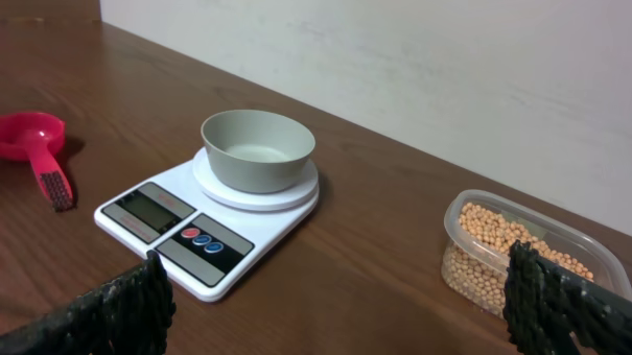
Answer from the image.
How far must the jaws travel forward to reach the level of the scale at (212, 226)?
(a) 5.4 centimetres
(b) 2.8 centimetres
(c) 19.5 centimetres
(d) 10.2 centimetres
(c)
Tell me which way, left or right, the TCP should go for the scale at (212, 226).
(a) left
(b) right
(a)
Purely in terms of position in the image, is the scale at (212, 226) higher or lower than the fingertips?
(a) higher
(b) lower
(a)
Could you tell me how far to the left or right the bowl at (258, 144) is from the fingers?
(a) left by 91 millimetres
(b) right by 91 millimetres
(a)
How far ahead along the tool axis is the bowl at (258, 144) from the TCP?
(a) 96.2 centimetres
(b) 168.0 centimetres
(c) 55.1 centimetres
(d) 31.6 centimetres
(d)
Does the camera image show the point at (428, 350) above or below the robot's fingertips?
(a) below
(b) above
(a)
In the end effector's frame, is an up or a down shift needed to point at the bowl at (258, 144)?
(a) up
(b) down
(b)
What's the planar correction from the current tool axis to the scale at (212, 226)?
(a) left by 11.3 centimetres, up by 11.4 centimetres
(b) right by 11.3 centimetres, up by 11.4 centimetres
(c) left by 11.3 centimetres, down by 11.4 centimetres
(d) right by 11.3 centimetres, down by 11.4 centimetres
(c)
